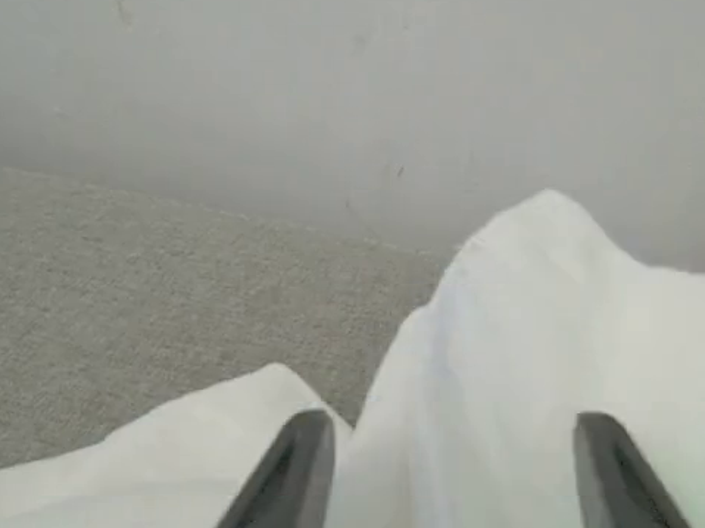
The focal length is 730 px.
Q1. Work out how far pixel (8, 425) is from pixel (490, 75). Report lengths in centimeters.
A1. About 19.5cm

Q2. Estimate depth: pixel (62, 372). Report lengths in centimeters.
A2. About 21.8cm

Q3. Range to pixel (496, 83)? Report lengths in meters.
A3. About 0.274m

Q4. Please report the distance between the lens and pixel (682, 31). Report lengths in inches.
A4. About 9.3in

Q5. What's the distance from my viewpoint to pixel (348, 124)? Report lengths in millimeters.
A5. About 313mm

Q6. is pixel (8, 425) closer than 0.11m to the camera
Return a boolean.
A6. False

